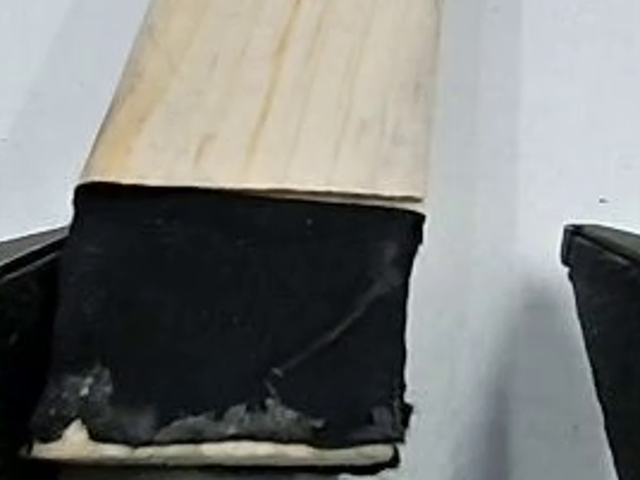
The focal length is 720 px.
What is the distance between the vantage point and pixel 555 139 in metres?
0.116

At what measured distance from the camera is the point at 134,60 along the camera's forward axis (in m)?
0.088

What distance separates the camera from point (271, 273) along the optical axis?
0.077 metres

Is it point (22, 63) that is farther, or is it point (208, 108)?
point (22, 63)

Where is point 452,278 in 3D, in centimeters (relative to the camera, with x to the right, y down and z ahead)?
(1.9, 0.6, 10.6)

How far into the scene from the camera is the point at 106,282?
7.7 cm

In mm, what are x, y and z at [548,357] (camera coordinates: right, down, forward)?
(32, 16, 100)

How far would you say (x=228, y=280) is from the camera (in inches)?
3.02

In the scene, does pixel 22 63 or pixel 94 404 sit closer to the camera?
pixel 94 404

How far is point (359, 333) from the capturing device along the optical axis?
75mm

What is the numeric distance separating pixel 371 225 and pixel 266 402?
2.1 cm

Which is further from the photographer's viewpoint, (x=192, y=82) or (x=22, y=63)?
(x=22, y=63)

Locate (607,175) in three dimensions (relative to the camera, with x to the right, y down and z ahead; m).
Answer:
(0.046, -0.010, 0.113)

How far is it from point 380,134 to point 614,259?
0.101 ft

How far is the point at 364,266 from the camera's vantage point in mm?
76

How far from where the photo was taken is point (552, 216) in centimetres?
11.0

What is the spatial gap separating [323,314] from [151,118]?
30 mm

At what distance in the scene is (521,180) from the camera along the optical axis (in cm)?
11.2

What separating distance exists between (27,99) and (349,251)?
0.220 feet

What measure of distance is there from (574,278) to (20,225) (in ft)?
0.253

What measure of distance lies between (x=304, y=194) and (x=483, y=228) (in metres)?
0.041
